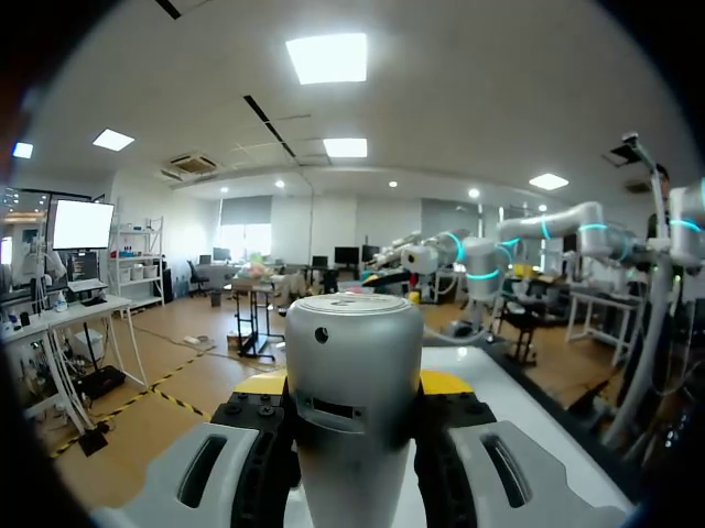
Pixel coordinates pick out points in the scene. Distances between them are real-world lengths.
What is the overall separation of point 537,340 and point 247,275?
3.81m

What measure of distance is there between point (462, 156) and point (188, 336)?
15.215ft

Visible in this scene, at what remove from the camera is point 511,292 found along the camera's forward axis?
7.070 feet

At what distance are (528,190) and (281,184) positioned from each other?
520.3 centimetres

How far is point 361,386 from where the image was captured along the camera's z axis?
67 mm

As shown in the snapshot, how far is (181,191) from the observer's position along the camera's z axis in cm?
407.0

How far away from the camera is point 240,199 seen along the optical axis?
5.17 m

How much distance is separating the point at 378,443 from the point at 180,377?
2.28m

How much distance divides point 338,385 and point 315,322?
2.2cm

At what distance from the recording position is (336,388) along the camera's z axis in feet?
0.22

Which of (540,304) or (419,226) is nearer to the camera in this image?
(540,304)

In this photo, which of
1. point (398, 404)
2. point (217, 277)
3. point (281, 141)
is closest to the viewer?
point (398, 404)

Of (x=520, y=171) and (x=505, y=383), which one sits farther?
(x=520, y=171)

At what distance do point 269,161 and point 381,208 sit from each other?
2719mm

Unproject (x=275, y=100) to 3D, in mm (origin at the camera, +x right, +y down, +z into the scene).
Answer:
(-840, -1761, 1805)

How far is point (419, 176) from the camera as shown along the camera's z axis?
3872mm

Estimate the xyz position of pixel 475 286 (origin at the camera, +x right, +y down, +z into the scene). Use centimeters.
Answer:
(34.0, 4.2, 61.8)

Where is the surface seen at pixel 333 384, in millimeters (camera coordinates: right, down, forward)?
(-8, 36, 68)

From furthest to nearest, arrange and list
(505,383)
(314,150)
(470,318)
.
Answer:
(314,150) > (470,318) > (505,383)

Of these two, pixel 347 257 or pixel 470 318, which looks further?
pixel 347 257

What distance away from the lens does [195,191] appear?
4.24 metres

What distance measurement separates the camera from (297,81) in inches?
61.13

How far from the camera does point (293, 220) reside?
17.072 feet
